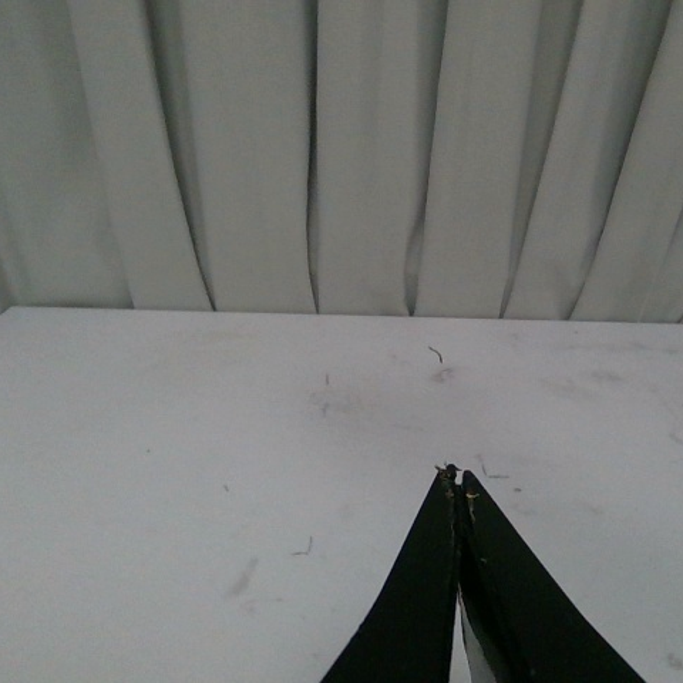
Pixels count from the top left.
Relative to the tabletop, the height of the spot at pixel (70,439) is 0.0cm.
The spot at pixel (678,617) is 0.0cm above the tabletop.
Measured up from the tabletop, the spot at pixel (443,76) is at 27.6cm.
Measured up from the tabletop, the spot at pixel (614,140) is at 22.2cm.
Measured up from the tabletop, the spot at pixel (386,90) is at 26.1cm.
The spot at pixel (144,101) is 24.5cm above the tabletop.
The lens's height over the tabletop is 33.1cm.
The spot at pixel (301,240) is 10.5cm above the tabletop.
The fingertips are 26.0cm off the tabletop.
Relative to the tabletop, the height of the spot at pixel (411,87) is 26.5cm.
